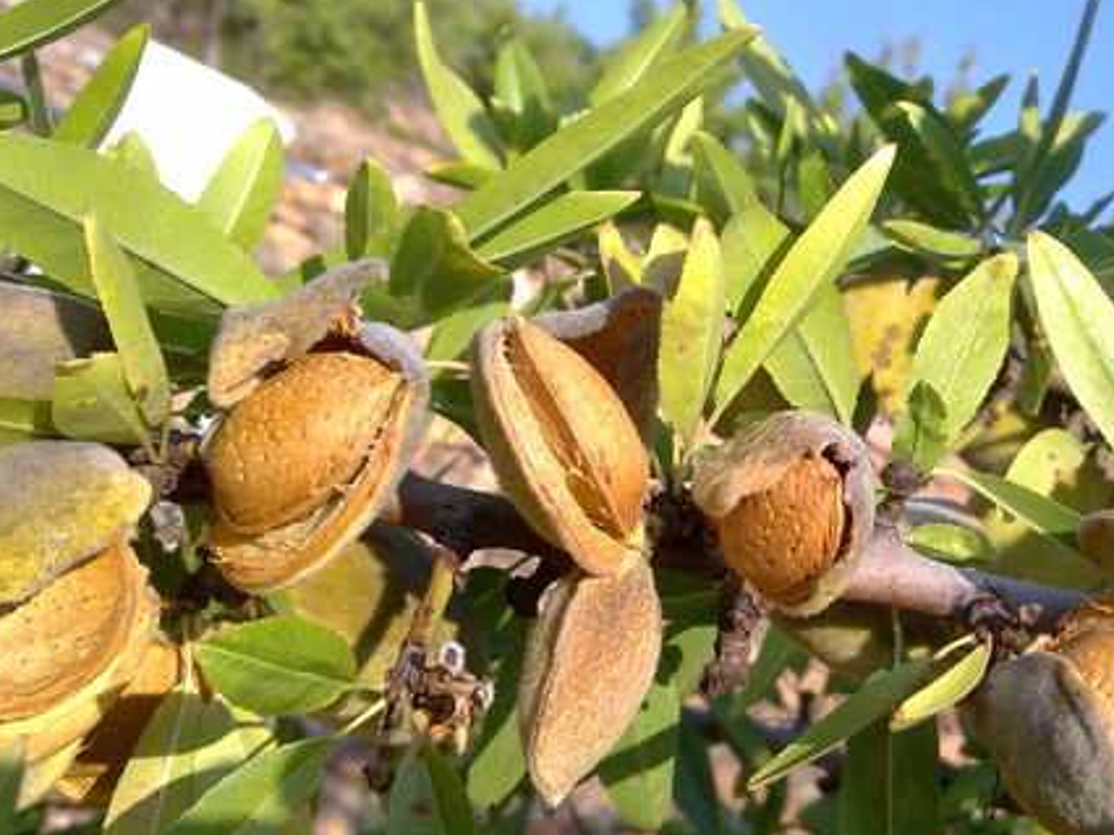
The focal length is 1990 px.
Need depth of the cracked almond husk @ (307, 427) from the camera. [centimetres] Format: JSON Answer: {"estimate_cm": 22.7}
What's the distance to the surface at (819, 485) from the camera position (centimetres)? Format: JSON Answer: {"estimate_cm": 23.8}
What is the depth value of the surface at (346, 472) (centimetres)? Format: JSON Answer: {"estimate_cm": 22.9}
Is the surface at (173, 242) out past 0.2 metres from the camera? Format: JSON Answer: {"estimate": true}
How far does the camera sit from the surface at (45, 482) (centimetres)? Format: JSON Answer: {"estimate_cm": 22.0}
